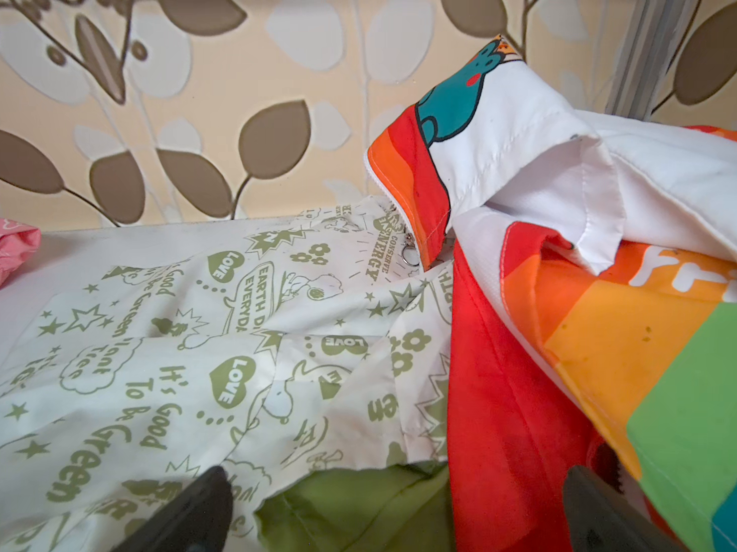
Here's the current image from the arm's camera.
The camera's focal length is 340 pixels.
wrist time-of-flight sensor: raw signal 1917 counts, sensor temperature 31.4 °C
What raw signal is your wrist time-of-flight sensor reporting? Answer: The wrist time-of-flight sensor is reporting a raw signal of 1917 counts.
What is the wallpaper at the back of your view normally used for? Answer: It is used to cover and decorate walls.
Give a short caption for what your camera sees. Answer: Two colourful printed fabrics by patterned wallpaper
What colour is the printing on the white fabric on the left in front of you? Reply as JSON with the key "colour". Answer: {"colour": "olive green"}
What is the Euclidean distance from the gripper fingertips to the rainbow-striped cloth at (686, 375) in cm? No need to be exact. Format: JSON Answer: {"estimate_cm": 10}
